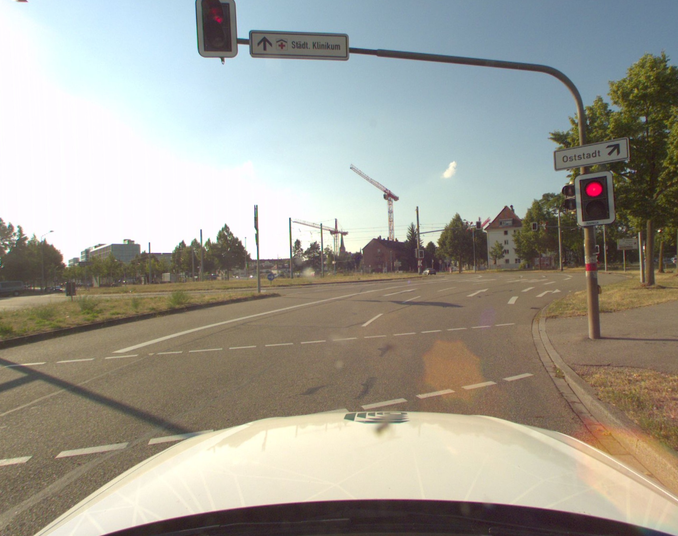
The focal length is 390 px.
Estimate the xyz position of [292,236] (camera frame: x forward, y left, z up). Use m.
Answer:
(54.56, 6.34, 4.35)

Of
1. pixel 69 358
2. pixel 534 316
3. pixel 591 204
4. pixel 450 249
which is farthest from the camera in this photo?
pixel 450 249

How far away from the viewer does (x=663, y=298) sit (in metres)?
11.8

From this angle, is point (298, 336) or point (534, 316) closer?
point (298, 336)

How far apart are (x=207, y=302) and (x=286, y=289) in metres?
10.9

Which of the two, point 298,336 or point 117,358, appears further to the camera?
point 298,336

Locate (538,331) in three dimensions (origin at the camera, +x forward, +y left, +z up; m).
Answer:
(8.37, -4.54, -1.41)

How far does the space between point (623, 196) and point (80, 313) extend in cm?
2096

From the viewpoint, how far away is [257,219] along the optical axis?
22.2 m

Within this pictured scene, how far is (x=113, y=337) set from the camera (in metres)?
9.65

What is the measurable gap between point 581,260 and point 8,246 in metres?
90.8

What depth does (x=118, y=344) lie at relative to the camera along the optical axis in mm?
8631

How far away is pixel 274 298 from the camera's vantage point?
2034 cm

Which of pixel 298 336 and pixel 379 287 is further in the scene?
pixel 379 287

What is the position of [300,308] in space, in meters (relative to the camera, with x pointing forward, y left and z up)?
(15.26, 1.47, -1.57)

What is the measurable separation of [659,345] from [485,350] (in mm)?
2861

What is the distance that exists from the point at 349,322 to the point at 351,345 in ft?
10.4

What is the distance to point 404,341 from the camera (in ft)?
25.4

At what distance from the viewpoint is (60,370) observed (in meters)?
6.49

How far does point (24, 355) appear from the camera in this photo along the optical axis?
8.01 m

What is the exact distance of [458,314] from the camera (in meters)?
11.6

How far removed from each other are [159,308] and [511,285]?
1963 cm

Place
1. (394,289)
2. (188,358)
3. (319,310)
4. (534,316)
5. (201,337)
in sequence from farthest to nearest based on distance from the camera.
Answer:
1. (394,289)
2. (319,310)
3. (534,316)
4. (201,337)
5. (188,358)
